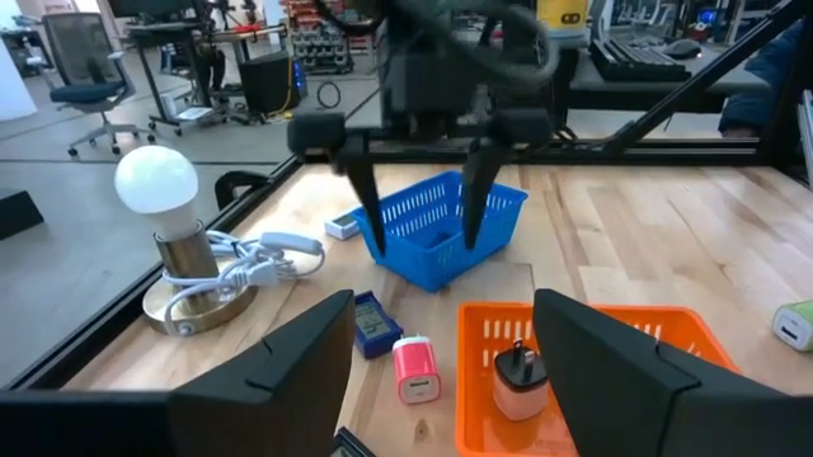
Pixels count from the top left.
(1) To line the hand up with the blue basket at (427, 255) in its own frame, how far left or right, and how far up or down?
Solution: To line the gripper up with the blue basket at (427, 255) in its own frame, it should move 0.004 meters to the right and 0.086 meters down.
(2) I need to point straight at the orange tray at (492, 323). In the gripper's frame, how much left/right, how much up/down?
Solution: To center the orange tray at (492, 323) on the tool axis, the gripper moves 0.045 meters to the right and 0.098 meters down.
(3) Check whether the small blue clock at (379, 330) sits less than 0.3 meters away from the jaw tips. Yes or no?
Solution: yes
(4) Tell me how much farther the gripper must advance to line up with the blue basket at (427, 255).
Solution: Looks like 0.234 meters.
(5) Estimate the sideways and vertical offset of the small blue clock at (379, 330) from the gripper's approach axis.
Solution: Shift 0.035 meters to the left and 0.128 meters down.
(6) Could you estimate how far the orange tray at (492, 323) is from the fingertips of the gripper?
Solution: Around 0.181 meters to the orange tray at (492, 323).
